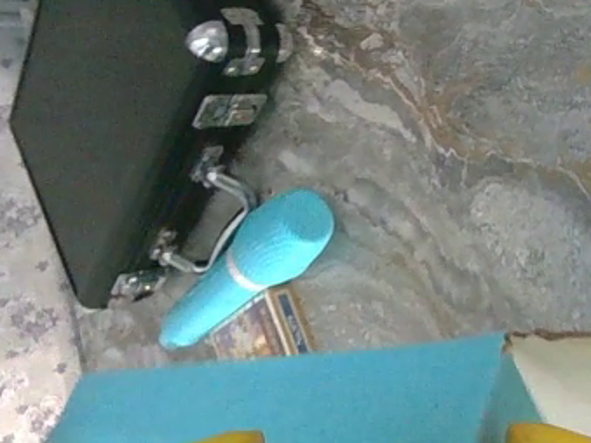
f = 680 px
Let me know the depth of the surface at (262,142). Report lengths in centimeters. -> About 44 cm
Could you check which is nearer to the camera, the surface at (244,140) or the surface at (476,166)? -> The surface at (476,166)
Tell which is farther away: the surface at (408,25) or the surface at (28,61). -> The surface at (28,61)
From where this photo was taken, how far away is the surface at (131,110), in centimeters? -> About 43 cm
